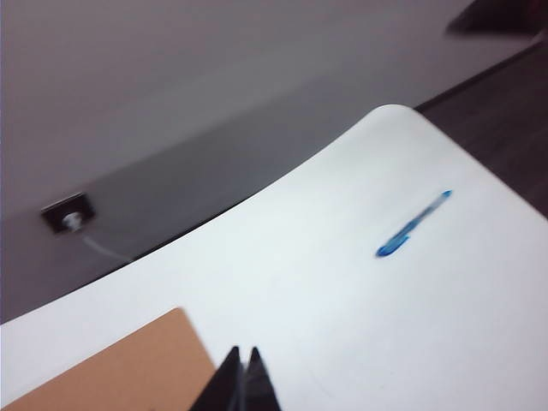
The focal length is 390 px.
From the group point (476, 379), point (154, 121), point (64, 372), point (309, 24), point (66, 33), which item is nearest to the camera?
point (64, 372)

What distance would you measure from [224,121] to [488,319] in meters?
0.663

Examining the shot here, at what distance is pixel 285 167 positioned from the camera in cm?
120.9

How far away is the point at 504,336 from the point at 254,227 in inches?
11.95

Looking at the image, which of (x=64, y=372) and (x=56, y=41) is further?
(x=56, y=41)

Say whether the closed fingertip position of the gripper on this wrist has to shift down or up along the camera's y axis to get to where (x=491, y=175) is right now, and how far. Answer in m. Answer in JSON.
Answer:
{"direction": "up", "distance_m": 0.081}

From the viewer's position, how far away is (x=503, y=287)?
45.9 cm

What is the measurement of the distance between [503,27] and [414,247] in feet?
0.831

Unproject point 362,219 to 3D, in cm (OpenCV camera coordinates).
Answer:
(10.3, 1.7, 49.4)

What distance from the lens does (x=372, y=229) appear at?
0.487m

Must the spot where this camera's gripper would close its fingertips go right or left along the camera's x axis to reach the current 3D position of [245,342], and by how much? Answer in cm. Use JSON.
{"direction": "left", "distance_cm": 2.8}

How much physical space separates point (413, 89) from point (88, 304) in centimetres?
127.7

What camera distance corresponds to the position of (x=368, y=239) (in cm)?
47.9

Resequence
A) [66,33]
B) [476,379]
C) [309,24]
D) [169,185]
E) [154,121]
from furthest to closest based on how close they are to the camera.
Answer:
1. [169,185]
2. [309,24]
3. [154,121]
4. [66,33]
5. [476,379]

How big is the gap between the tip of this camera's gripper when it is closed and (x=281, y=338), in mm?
328

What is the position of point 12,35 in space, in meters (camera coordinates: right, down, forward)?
(-0.347, -0.221, 0.500)

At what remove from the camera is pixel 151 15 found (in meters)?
0.604

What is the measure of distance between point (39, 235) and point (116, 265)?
25.7 centimetres

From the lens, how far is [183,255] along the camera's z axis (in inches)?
17.56

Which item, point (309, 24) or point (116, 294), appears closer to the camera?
point (116, 294)

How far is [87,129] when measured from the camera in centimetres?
68.5

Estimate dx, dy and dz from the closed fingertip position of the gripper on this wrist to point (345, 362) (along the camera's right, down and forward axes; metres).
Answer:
(0.075, 0.122, 0.304)

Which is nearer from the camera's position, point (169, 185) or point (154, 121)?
point (154, 121)

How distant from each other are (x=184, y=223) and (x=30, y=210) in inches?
15.95

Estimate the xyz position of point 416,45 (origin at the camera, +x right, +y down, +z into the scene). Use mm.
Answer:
(403, -480, 1165)

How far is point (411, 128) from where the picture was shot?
1.947 ft

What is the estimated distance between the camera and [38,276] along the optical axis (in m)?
0.877
